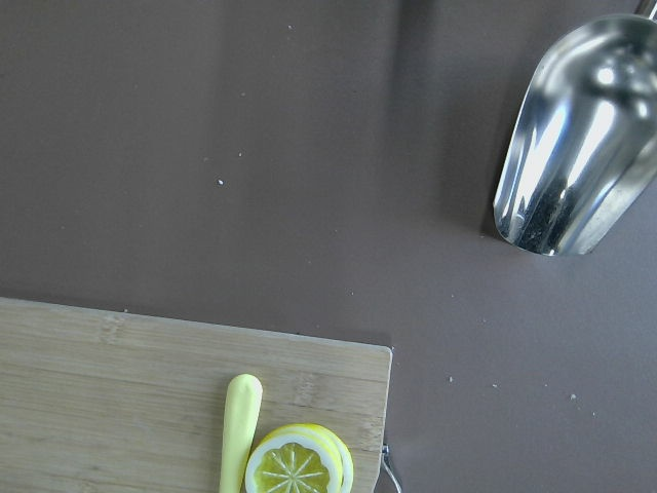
> Can you tell how far point [292, 230] is from the camera, in mm? Tell me briefly.
Looks like 328 millimeters.
> how far is it point [183, 402] to point [315, 115]
Measure in mm. Answer in a sentence.
That's roughly 212 millimeters.
> Taking depth into account, what's the distance between point [28, 101] and point [612, 350], in mm? Tell me briefly.
Roughly 442 millimeters in a straight line.
> At what distance from the camera does point [412, 417] appear, in mm? Tell me briefly.
319 millimeters, roughly.
> Tell me how far it is between point [432, 152] and point [292, 230]. Measure in mm. Answer in a sentence.
It's about 110 millimeters.
